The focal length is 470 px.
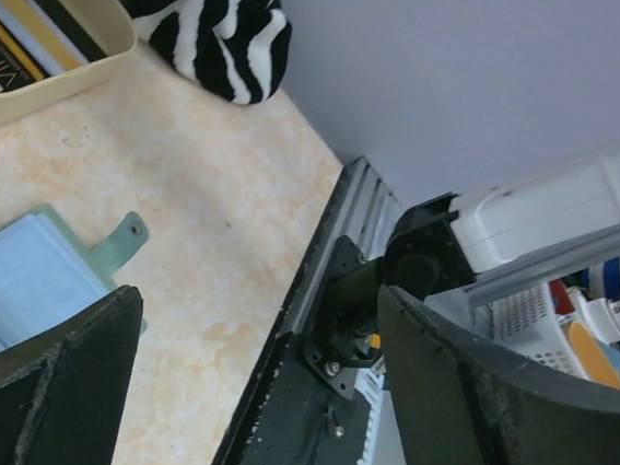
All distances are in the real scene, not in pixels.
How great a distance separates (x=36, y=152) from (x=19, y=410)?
11.05 inches

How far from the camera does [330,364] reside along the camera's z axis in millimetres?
424

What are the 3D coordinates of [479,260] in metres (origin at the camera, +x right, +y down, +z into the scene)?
(0.133, 0.023, 0.393)

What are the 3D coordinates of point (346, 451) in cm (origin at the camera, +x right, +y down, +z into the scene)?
(2.9, 18.4, 40.0)

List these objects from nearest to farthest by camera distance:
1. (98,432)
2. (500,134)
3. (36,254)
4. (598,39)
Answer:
(98,432), (36,254), (598,39), (500,134)

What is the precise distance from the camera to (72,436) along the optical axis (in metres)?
0.088

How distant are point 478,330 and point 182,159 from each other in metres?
0.564

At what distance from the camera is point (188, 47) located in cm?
43.7

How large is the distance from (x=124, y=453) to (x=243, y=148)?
326 mm

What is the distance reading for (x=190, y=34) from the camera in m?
0.427

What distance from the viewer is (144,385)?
0.288m

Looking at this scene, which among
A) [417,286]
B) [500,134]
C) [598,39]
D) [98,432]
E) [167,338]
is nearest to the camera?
[98,432]

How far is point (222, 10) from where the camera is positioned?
439 mm

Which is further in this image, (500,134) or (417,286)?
(500,134)

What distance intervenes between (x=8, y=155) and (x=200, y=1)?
22.4 cm

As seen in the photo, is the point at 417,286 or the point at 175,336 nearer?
the point at 175,336

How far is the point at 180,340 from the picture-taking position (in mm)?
326

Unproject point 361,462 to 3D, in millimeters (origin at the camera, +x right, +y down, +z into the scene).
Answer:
(43, 197, 409)

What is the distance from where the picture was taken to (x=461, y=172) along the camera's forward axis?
73.2 cm

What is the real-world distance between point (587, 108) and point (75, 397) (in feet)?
2.341

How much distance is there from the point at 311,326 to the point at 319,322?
0.047 ft

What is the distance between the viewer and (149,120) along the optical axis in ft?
1.320
